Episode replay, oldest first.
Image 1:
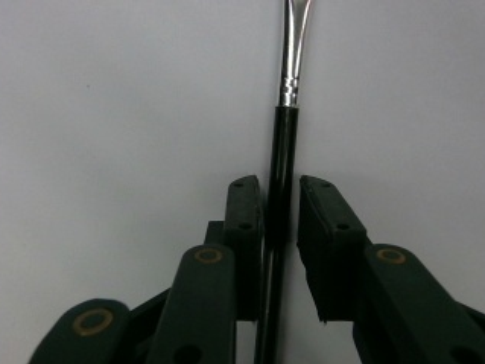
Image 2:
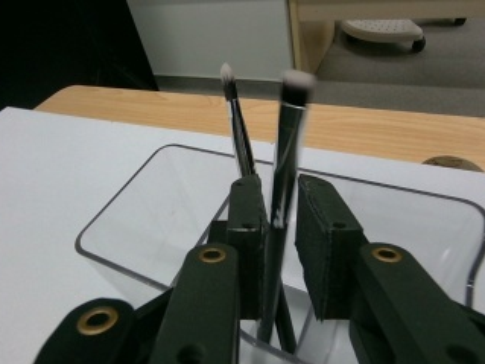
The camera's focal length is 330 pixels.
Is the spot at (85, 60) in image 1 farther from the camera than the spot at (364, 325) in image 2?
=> yes
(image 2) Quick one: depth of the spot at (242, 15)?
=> 130.5cm
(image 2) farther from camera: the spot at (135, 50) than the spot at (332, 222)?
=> yes
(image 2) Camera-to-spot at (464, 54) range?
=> 145.8cm
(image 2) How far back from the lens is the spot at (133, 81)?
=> 143.5cm
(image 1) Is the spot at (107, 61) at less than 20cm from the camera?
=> yes
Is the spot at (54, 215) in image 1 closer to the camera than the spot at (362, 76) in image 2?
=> yes
